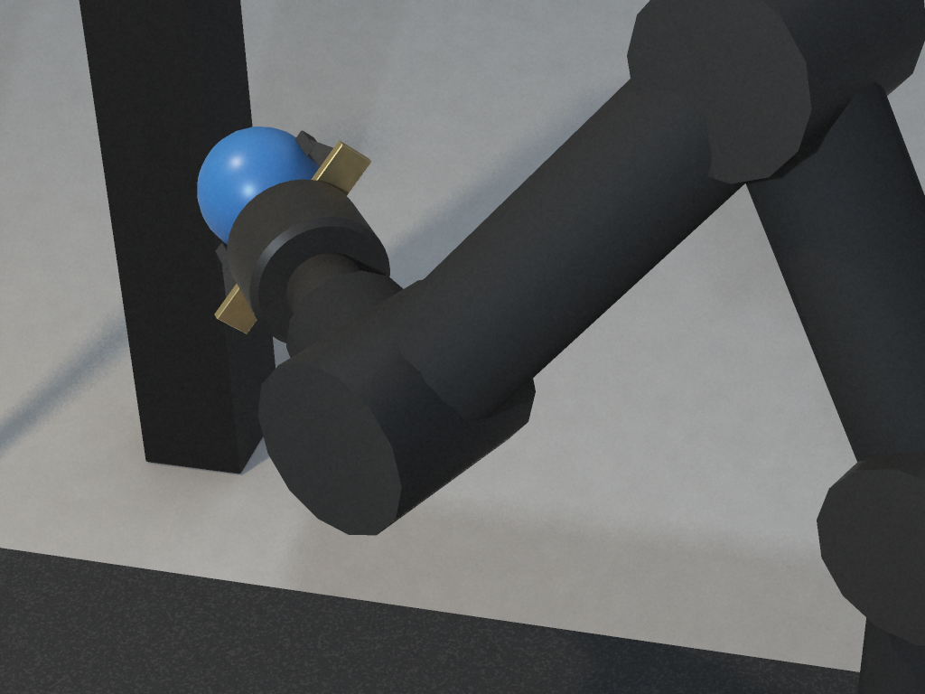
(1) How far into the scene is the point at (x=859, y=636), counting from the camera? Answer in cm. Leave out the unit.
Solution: 216
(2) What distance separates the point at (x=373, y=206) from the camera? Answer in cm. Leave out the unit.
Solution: 312
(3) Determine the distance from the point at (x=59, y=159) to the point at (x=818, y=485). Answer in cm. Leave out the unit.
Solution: 159
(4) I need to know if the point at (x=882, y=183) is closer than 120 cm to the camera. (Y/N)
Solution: Y
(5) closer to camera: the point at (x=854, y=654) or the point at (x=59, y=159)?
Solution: point at (x=854, y=654)
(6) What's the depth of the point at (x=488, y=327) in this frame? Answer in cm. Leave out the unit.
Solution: 79
